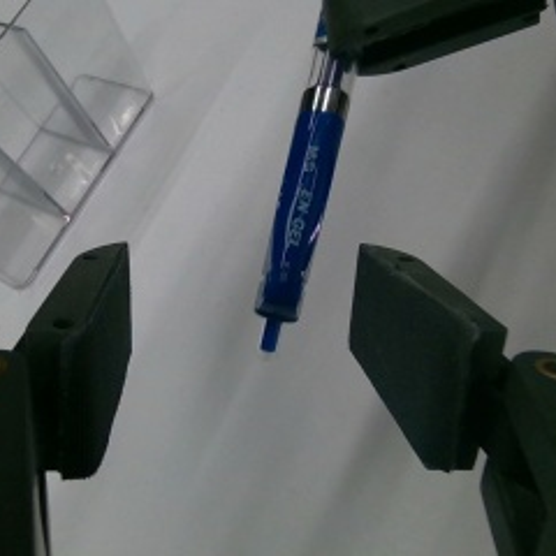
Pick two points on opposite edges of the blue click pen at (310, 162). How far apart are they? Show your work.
Physical size ~ 7.3 cm
Edge pixels: (268, 351), (335, 55)
Size in pixels = sqrt((335 - 268)**2 + (351 - 55)**2) = 303 px
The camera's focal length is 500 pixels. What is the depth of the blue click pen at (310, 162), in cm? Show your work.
Depth = focal length * physical size / size in pixels = 500 * 7.3 / 303 = 12.0 cm
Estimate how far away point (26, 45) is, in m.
0.19
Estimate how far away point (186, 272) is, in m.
0.22
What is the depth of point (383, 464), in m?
0.17
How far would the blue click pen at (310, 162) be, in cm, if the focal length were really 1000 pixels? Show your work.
Depth = focal length * physical size / size in pixels = 1000 * 7.3 / 303 = 24.1 cm
